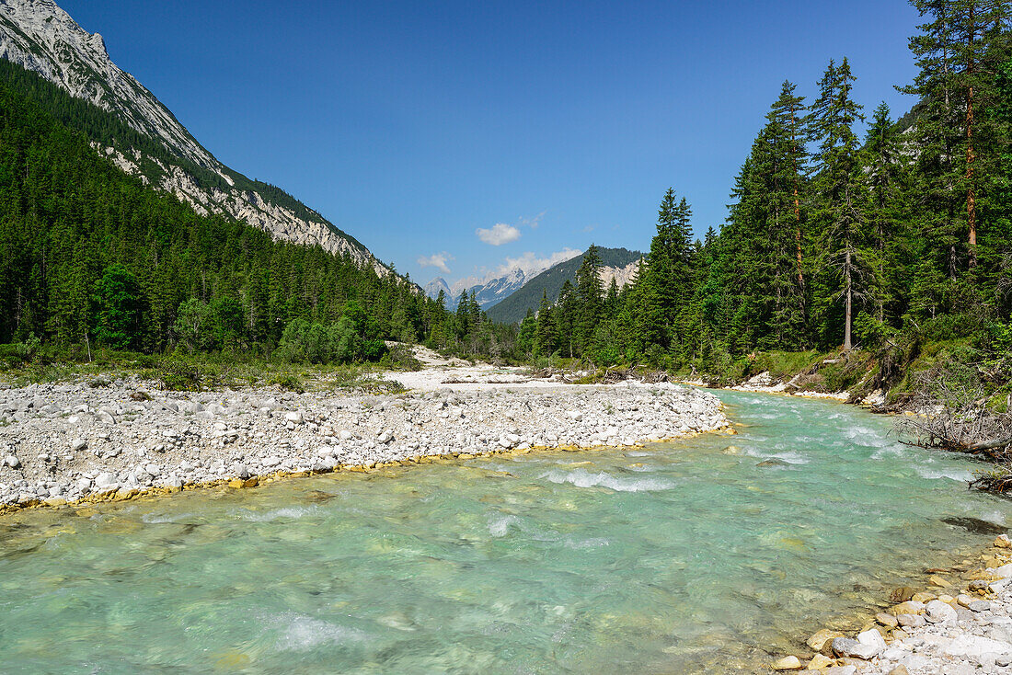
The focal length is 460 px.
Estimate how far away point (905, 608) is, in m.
4.854
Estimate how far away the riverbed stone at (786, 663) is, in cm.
407.8
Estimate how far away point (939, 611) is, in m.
4.566
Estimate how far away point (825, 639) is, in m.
4.391
